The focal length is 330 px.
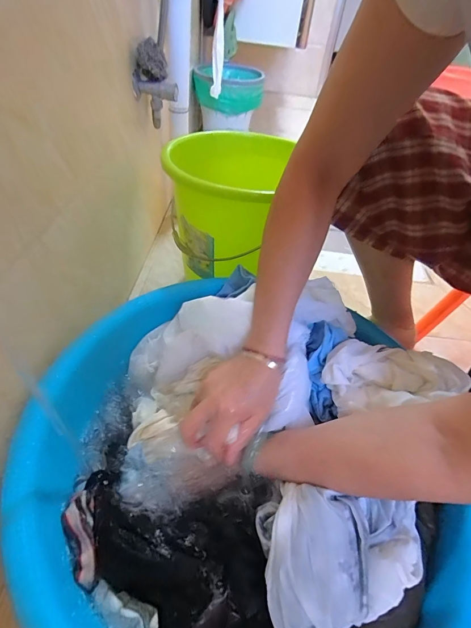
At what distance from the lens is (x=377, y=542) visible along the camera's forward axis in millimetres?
309

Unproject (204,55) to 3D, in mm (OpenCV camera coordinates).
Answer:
(-126, -1032, 1313)

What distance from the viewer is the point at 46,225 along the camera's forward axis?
1.265 feet

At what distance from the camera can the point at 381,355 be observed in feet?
1.244

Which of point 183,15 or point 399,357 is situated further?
point 183,15

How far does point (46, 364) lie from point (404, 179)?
48.8cm

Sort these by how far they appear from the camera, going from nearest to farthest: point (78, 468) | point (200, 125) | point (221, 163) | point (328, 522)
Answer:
point (328, 522) < point (78, 468) < point (221, 163) < point (200, 125)

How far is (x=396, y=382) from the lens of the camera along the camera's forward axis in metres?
0.366

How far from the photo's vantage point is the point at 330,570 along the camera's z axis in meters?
0.267

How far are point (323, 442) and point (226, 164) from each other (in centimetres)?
58.7

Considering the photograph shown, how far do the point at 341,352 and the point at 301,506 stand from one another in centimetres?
16.7

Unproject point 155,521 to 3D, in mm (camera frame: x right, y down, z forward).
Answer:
(-82, 214, 339)

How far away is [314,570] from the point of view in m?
0.263

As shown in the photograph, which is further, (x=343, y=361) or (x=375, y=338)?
(x=375, y=338)

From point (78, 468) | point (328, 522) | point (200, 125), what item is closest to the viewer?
point (328, 522)

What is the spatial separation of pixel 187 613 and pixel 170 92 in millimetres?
776

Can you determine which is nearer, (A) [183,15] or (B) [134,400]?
(B) [134,400]

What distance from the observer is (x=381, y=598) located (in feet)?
0.904

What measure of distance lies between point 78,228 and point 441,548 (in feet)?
1.895

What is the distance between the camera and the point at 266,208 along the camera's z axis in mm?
503

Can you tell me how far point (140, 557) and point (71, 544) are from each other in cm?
8.3

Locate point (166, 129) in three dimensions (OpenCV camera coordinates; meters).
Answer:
(-0.172, -0.462, 0.820)

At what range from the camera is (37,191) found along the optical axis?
0.369 m
